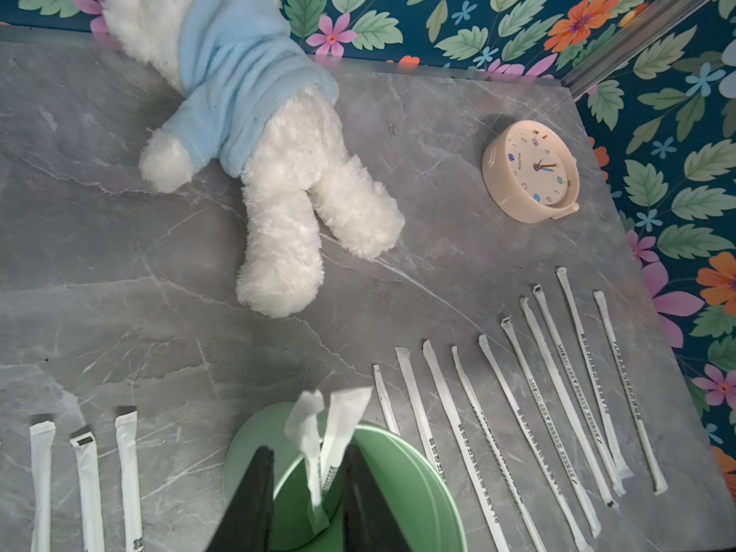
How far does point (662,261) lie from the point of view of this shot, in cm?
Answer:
About 61.7 cm.
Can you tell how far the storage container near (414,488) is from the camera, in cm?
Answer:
Roughly 17.6 cm from the viewpoint.
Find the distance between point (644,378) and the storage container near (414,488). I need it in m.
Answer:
Straight line: 0.476 m.
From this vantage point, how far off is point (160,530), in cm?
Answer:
Point (160,530) sits about 22.5 cm away.
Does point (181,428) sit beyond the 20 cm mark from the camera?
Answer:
Yes
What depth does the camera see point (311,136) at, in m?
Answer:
Its depth is about 0.251 m.
